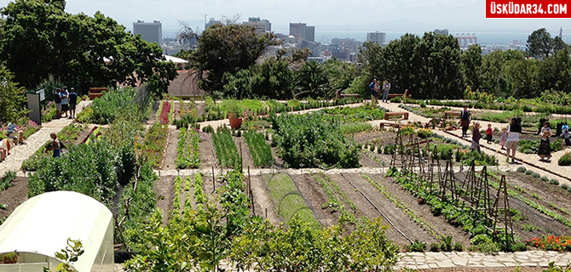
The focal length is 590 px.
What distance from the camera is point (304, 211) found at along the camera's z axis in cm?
1385

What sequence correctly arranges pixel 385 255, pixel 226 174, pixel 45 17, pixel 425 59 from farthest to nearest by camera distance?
pixel 425 59
pixel 45 17
pixel 226 174
pixel 385 255

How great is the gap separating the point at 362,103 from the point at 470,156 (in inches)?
462

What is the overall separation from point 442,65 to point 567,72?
11.2 m

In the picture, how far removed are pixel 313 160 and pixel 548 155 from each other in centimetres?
791

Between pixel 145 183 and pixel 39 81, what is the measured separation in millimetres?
20398

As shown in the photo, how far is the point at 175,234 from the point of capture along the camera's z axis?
727 cm

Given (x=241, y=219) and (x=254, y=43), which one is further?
(x=254, y=43)

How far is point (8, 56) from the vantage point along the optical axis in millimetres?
31422

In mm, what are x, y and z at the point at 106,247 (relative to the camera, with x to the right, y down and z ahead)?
(-2880, 1799, 9477)

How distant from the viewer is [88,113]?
2428 centimetres

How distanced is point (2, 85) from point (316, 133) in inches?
386

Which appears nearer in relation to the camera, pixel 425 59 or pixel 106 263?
pixel 106 263

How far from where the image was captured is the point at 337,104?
99.9 feet

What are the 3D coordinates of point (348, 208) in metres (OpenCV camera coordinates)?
(1.54, 1.80, 14.55)

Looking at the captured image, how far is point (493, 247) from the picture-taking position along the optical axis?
1203 cm

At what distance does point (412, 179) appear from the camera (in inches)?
661

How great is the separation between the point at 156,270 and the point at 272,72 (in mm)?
28961

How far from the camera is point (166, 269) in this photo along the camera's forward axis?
21.9ft

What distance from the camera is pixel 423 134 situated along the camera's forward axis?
23.0m

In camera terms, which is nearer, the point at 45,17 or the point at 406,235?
the point at 406,235

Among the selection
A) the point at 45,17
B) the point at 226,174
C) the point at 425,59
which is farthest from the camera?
the point at 425,59

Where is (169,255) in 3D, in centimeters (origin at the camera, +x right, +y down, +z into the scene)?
(-134, 137, 678)
